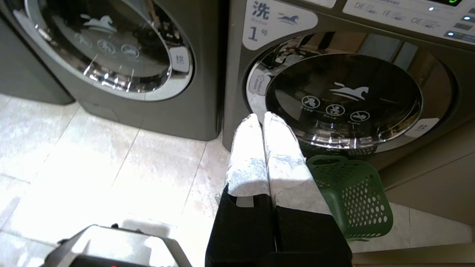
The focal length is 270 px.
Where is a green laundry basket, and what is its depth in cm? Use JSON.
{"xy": [353, 195], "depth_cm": 112.6}
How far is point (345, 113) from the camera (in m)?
0.81
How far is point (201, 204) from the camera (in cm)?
116.6
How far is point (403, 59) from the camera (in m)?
0.58
